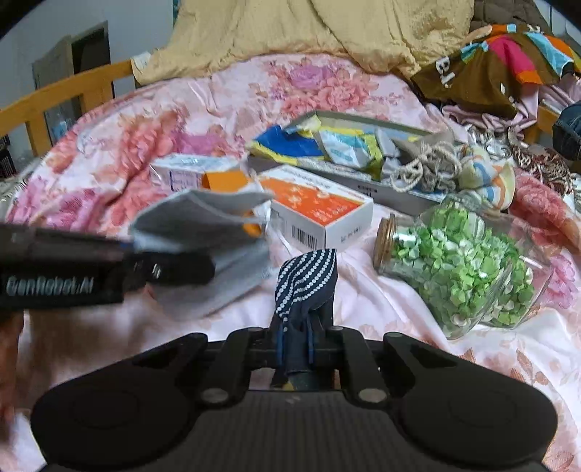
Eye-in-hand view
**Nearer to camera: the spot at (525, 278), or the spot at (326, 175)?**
The spot at (525, 278)

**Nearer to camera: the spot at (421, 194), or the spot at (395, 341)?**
The spot at (395, 341)

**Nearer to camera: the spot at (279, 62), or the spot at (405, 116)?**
The spot at (405, 116)

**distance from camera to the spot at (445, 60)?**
20.3 in

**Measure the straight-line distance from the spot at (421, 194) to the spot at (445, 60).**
23.6 in

